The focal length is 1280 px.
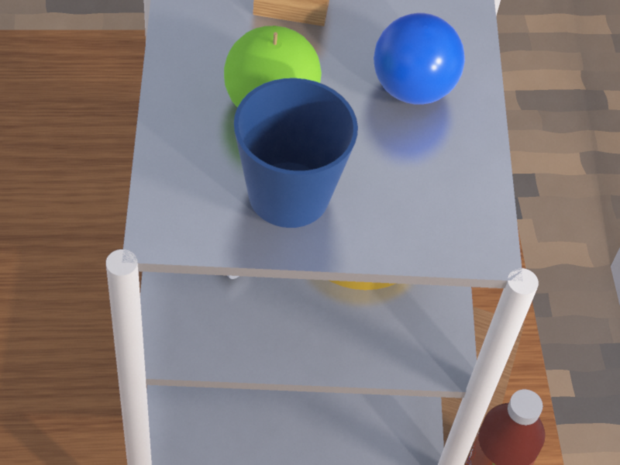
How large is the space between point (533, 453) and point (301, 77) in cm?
50.0

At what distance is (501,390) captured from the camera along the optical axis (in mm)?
1402

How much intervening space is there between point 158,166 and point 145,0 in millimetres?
207

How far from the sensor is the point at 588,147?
240.6 centimetres

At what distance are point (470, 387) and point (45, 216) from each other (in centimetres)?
66.9

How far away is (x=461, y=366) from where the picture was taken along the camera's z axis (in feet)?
3.362

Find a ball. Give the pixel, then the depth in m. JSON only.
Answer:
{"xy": [418, 58], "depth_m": 0.907}

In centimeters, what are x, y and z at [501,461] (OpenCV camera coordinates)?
(18.3, 21.8, 121.8)

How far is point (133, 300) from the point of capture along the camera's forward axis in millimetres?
886

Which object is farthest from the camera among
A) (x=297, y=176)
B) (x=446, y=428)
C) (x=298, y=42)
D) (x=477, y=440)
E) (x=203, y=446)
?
(x=446, y=428)

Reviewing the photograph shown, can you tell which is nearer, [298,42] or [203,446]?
[298,42]

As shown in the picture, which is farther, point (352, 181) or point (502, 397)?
point (502, 397)

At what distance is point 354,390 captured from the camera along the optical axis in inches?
39.78

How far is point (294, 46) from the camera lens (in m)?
0.898

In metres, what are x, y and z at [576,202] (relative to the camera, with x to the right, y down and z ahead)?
(0.486, -0.054, 2.330)

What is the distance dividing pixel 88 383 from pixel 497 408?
443mm

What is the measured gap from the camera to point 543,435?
122.1cm

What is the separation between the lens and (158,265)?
2.832 feet
